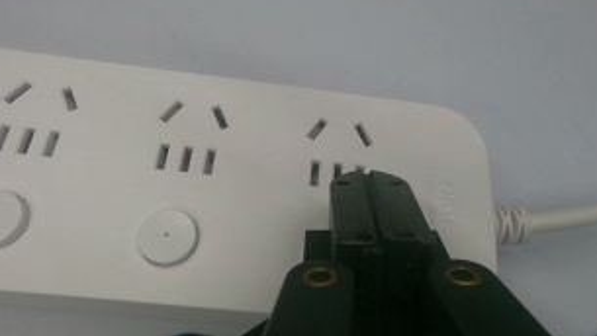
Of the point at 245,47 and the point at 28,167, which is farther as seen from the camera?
the point at 245,47

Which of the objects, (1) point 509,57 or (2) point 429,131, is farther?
(1) point 509,57

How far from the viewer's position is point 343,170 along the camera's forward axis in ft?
0.391

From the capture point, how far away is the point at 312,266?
74 millimetres

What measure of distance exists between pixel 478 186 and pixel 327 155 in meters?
0.045

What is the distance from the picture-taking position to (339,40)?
6.96 inches

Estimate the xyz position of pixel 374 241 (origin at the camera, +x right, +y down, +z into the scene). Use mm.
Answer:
(14, 13, 74)

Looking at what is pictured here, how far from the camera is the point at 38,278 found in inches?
3.98

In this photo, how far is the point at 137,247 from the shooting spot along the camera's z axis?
0.106 metres

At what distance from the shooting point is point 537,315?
13.7cm

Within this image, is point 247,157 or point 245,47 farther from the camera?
point 245,47

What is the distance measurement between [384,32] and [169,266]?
13.0cm

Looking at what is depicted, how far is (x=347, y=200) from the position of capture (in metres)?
0.087

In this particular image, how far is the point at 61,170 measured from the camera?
113mm

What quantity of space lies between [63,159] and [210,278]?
0.050 metres

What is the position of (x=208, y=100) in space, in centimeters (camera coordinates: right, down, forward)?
(-2.6, -1.9, 12.5)

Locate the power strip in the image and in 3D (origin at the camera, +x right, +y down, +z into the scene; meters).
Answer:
[200, 180], at (-0.026, 0.003, 0.115)
